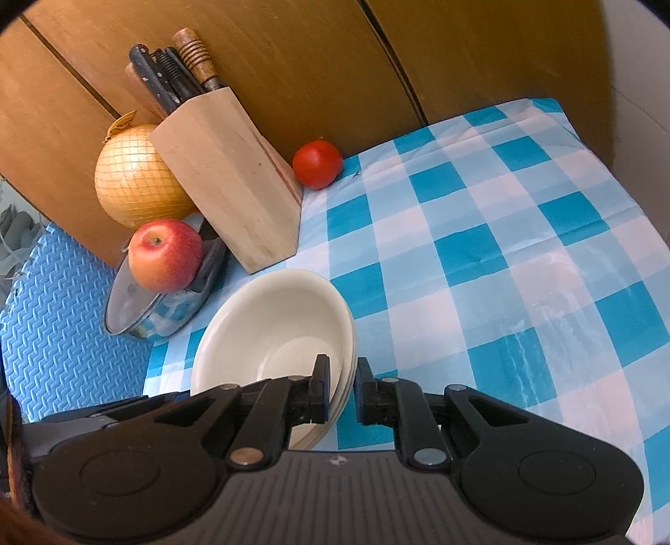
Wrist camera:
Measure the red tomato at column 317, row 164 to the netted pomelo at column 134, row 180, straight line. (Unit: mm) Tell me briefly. 234mm or so.
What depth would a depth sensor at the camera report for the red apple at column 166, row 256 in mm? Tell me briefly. About 268mm from the camera.
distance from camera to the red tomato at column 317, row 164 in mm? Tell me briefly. Maybe 385mm.
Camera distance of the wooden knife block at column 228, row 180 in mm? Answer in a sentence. I'd say 303mm.
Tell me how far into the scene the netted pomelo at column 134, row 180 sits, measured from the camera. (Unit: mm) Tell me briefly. Roughly 290mm from the viewpoint.
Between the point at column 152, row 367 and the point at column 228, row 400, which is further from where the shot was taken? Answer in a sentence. The point at column 152, row 367 lies farther out.
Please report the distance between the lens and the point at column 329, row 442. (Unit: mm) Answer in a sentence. It's roughly 226mm from the lens.
